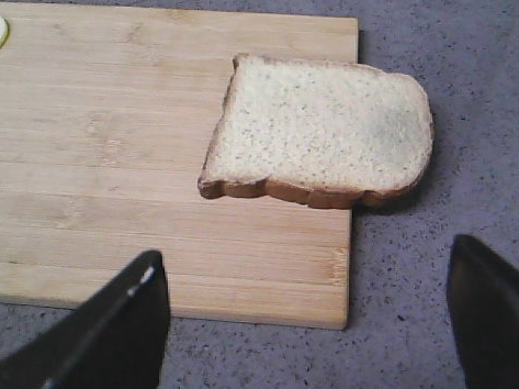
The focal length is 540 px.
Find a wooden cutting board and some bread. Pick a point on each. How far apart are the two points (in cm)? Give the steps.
Wooden cutting board: at (83, 123), depth ≈ 36.9 cm
Bread: at (323, 134), depth ≈ 33.8 cm
Offset across the image ≈ 16.2 cm
Depth offset = 36.9 - 33.8 = 3.1 cm
Total distance = √(offset across the image² + depth offset²) = √(16.2² + 3.1²) = 16.5 cm
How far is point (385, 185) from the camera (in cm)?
31.6
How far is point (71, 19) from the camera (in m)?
0.430
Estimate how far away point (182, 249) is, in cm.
31.4
